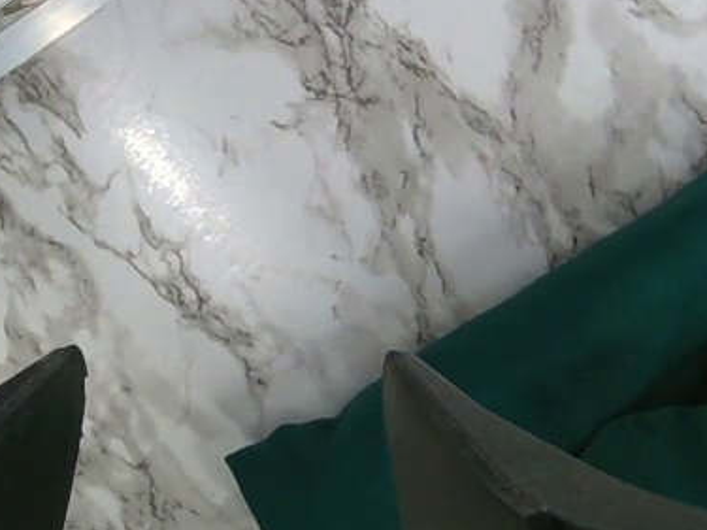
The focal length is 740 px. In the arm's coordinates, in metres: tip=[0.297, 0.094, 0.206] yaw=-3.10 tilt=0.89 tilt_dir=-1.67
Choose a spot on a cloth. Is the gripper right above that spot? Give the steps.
Cloth: pixel (685, 357)
Where the gripper would land: (178, 315)
Error right in the image ~ 0.213 m
Error up in the image ~ -0.018 m
Image right, in the arm's axes = (cos(yaw), sin(yaw)) = (cos(-3.10), sin(-3.10)) = (-0.999, -0.042)
Image up, in the arm's axes = (-sin(yaw), cos(yaw)) = (0.042, -0.999)
Move = error right * image right + error up * image up = 0.213 * (-0.999, -0.042) + (-0.018) * (0.042, -0.999) = (-0.214, 0.009) m
Goal = tip + move = (0.297, 0.094) + (-0.214, 0.009) = (0.083, 0.103) m
Length of the move = sqrt((-0.214)**2 + 0.009**2) = 0.214 m
Lined up (within 0.02 m)? 0.214 >= 0.02, so no
